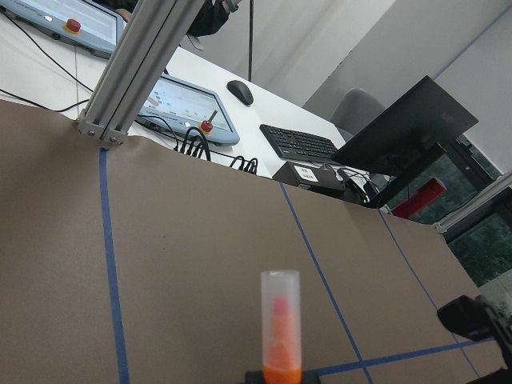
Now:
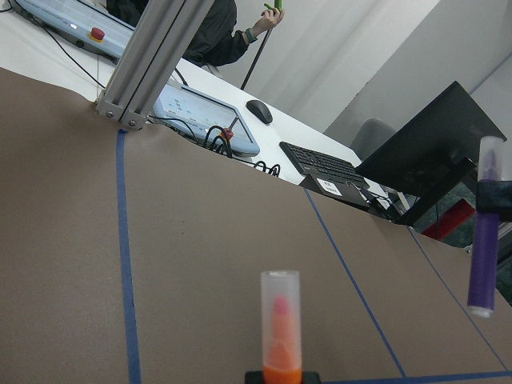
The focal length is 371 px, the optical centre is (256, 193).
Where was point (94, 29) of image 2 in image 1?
[69, 20]
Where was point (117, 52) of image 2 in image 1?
[94, 43]
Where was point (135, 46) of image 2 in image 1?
[112, 73]
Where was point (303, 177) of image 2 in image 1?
[282, 162]
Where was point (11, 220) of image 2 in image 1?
[10, 259]
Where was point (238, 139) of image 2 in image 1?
[218, 130]
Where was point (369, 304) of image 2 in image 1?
[334, 295]
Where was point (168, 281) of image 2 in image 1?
[151, 298]
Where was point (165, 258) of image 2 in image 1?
[148, 276]
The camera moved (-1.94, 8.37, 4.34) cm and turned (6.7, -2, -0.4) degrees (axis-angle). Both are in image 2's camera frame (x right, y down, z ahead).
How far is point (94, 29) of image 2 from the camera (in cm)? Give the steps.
Same point in image 1: (69, 20)
Lens distortion: small
Without the rotation = (69, 20) rotated by (-6.7, 2, 0.4) degrees = (94, 71)
Shift in y = 71 - 29 = 42 px
Pixels from centre = 71 - 193 = -122 px
Depth = (focal length * move down - pixels from centre * move ahead) / shift = (371 * 8.37 - (-122) * 4.34) / 42 = (3105.27 - (-529.48)) / 42 = 3634.75 / 42 = 86.5 cm
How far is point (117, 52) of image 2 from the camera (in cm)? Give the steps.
Same point in image 1: (94, 43)
Lens distortion: small
Without the rotation = (94, 43) rotated by (-6.7, 2, 0.4) degrees = (116, 92)
Shift in y = 92 - 52 = 40 px
Pixels from centre = 92 - 193 = -101 px
Depth = (focal length * move down - pixels from centre * move ahead) / shift = (371 * 8.37 - (-101) * 4.34) / 40 = (3105.27 - (-438.34)) / 40 = 3543.61 / 40 = 88.6 cm
